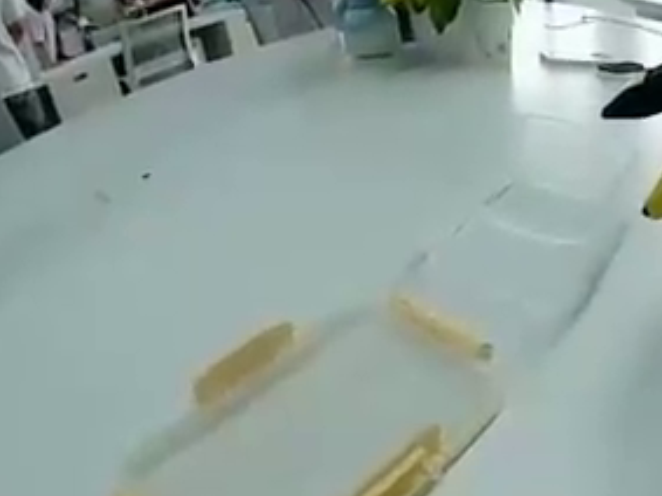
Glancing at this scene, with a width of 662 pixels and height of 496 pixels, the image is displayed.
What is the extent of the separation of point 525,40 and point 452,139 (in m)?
0.652

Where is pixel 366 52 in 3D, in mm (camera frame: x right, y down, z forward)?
(70, -377, 903)

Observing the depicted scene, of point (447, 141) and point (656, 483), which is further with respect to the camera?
point (447, 141)

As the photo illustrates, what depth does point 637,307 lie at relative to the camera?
262mm

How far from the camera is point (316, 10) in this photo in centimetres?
137.2

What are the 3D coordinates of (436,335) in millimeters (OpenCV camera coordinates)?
(59, 48, 268)

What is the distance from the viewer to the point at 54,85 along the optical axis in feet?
7.883

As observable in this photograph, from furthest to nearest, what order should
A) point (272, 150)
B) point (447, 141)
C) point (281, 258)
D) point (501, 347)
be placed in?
point (272, 150)
point (447, 141)
point (281, 258)
point (501, 347)

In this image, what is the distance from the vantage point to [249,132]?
61.9 cm

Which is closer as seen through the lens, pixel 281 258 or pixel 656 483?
pixel 656 483

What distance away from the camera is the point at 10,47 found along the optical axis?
1930 mm

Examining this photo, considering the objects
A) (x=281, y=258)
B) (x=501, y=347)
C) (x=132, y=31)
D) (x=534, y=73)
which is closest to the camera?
(x=501, y=347)

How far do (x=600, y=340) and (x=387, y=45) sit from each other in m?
0.784

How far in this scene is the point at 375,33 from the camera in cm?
87.7

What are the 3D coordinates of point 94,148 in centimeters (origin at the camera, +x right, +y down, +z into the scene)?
(-36.9, -16.6, 71.2)

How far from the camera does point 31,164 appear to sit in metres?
0.728

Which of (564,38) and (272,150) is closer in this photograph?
(272,150)

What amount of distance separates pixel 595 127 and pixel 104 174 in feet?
1.988

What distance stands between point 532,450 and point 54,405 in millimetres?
268

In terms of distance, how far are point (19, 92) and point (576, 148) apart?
2390 millimetres

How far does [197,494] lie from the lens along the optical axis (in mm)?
201

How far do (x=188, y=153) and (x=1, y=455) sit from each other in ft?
1.417

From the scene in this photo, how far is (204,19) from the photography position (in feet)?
9.492
